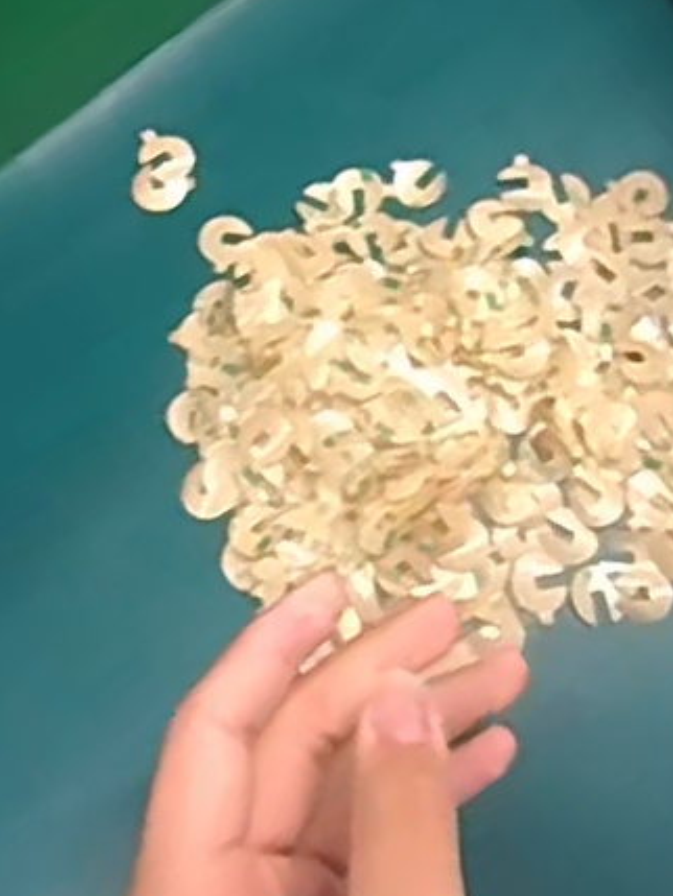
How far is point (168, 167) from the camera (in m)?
0.453
